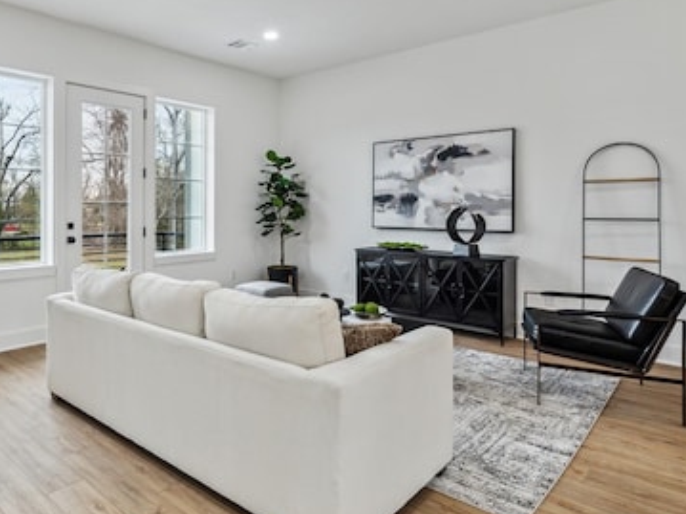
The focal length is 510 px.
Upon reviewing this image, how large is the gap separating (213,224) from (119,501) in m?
3.93

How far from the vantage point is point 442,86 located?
5.23m

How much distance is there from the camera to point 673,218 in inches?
173

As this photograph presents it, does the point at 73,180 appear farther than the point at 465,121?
No

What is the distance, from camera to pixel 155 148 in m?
4.94

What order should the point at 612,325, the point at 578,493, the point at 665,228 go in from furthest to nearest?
the point at 665,228
the point at 612,325
the point at 578,493

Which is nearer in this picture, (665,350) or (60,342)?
(60,342)

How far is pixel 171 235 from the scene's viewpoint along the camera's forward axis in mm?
5325

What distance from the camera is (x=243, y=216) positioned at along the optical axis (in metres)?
6.05

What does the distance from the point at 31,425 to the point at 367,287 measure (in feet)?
11.1

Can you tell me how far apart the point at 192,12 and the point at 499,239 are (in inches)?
134

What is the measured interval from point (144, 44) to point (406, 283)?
11.3 feet

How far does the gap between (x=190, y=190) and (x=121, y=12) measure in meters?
2.11

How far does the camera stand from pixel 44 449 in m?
2.34

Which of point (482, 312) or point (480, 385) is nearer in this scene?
point (480, 385)

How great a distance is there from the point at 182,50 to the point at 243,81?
101 cm

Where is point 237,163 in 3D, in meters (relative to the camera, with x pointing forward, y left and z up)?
(5.91, 1.27, 1.11)

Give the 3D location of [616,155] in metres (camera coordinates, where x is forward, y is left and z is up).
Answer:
(4.54, -2.08, 0.83)

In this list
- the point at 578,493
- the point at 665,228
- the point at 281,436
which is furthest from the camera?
the point at 665,228

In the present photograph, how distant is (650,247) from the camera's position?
450cm

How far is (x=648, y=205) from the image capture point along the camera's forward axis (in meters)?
4.48

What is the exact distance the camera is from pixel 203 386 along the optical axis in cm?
204

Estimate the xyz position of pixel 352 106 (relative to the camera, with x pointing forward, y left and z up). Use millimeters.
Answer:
(5814, -66, 1713)
